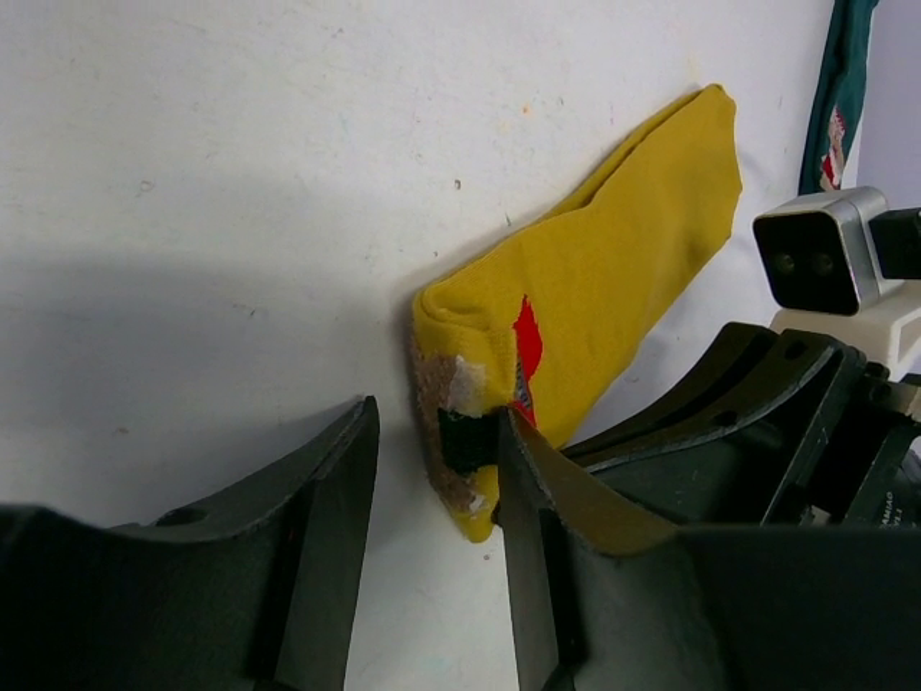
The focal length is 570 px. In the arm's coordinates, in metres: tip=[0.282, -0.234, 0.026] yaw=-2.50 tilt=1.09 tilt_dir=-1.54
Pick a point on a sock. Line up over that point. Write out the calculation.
Sock: pixel (533, 330)
Where the gripper would land: (392, 408)
Offset right in the image ≈ 0.048 m
Offset up in the image ≈ 0.021 m
Image right, in the arm's axes = (cos(yaw), sin(yaw)) = (cos(-2.50), sin(-2.50)) = (-0.801, -0.598)
Image up, in the arm's axes = (-sin(yaw), cos(yaw)) = (0.598, -0.801)
Move = offset right × image right + offset up × image up = 0.048 × (-0.801, -0.598) + 0.021 × (0.598, -0.801) = (-0.026, -0.046) m
Goal = tip + move = (0.282, -0.234) + (-0.026, -0.046) = (0.256, -0.280) m
Length of the move = √((-0.026)² + (-0.046)²) = 0.053 m
Lined up to begin with (within 0.02 m)? 0.053 ≥ 0.02, so no
